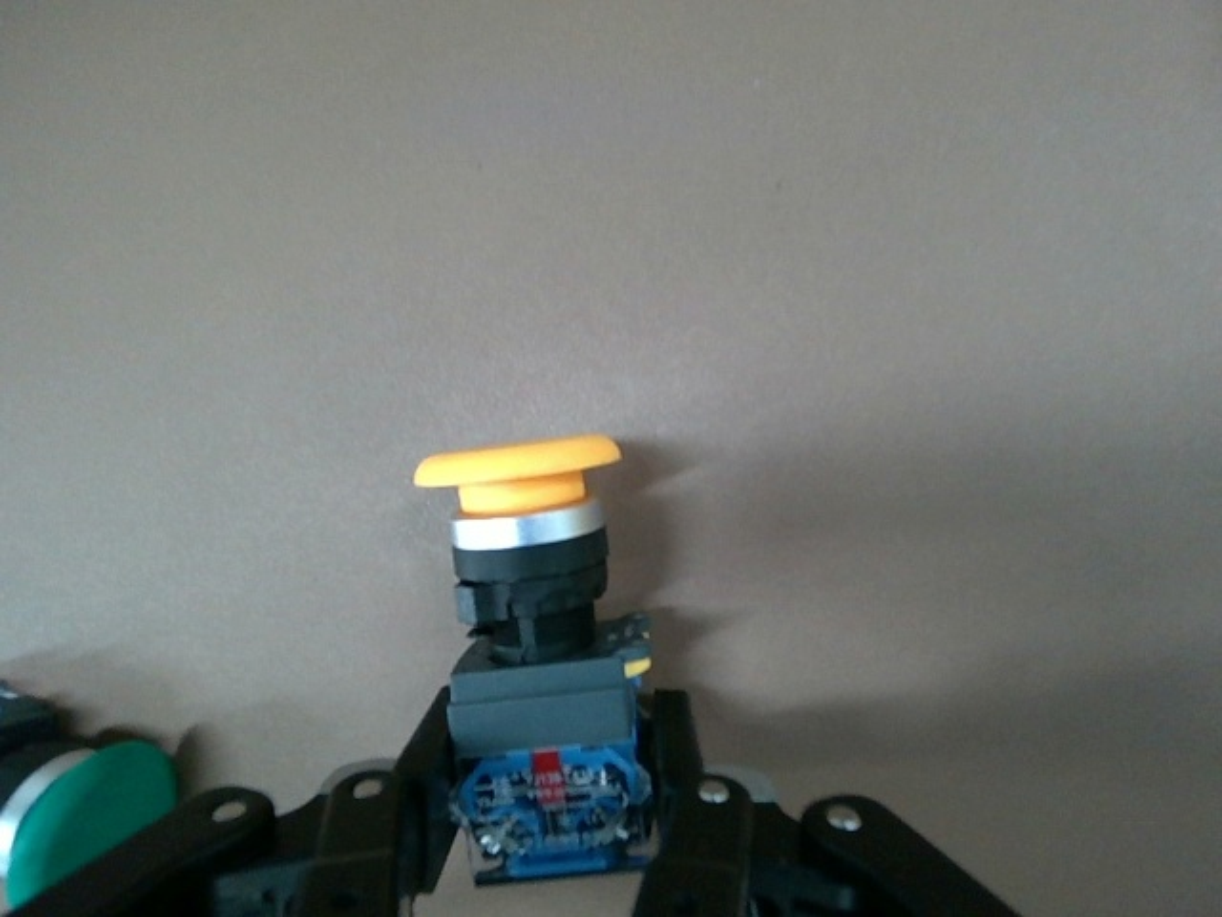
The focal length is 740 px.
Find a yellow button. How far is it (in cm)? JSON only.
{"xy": [520, 478], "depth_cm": 13.8}
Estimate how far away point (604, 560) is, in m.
0.145
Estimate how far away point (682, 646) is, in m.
0.162
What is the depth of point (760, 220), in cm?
16.0
